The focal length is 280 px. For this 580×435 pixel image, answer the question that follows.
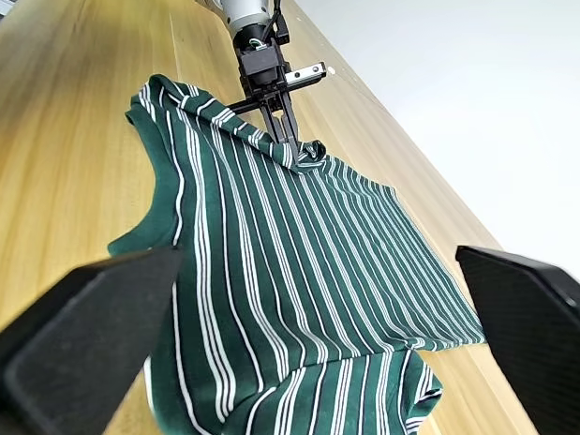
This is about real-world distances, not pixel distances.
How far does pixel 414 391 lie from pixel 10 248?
0.273m

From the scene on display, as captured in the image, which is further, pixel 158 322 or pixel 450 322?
pixel 450 322

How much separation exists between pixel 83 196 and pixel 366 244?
29.0 cm

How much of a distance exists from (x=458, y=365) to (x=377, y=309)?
5.36 inches

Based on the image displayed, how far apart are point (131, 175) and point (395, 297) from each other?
28.0cm

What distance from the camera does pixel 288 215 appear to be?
29.6cm

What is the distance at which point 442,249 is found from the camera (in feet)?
1.585

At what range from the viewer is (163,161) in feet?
0.764

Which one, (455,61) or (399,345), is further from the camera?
(455,61)

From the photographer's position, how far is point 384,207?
0.450 meters

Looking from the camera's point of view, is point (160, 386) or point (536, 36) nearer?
point (160, 386)

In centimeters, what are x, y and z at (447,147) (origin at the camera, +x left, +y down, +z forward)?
(-43.0, -19.0, 78.2)

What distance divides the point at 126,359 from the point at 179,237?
5.54 inches

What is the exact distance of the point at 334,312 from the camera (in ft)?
0.796

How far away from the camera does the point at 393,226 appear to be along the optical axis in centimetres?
42.6

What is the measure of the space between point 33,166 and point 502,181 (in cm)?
86.6

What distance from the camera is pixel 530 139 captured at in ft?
2.187

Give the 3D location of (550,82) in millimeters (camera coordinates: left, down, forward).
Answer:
(-590, -305, 638)

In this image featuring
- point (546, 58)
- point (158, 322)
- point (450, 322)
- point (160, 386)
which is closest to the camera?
point (158, 322)

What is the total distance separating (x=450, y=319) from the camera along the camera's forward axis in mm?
345

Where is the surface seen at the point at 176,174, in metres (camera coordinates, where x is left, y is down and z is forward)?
(0.090, -0.034, 0.229)

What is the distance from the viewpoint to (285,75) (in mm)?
317

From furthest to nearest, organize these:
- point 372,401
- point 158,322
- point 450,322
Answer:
point 450,322 > point 372,401 > point 158,322
